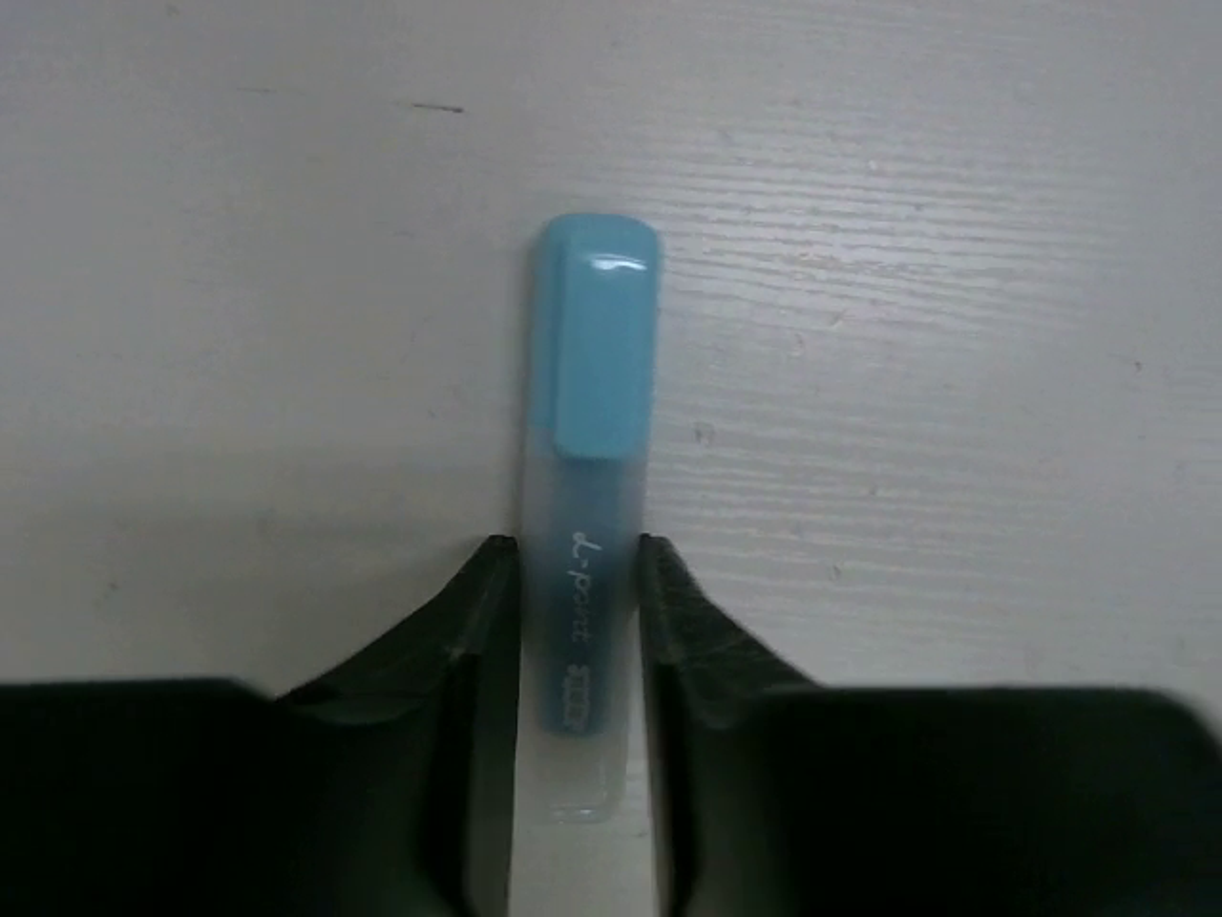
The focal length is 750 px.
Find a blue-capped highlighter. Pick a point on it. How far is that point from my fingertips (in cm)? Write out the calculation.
Where the fingertips would meet: at (586, 550), depth ≈ 14.9 cm
Blue-capped highlighter: at (596, 258), depth ≈ 13.8 cm
Forward = object depth - fingertip depth = 13.8 - 14.9 = -1.1 cm
Right of the fingertips ≈ 0.2 cm
Down from the fingertips ≈ -5.5 cm
Total distance = sqrt(forward^2 + right^2 + down^2) = sqrt((-1.1)^2 + 0.2^2 + (-5.5)^2) = 5.6 cm
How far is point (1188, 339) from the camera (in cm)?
16.1
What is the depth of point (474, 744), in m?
0.084
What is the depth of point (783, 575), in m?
0.159
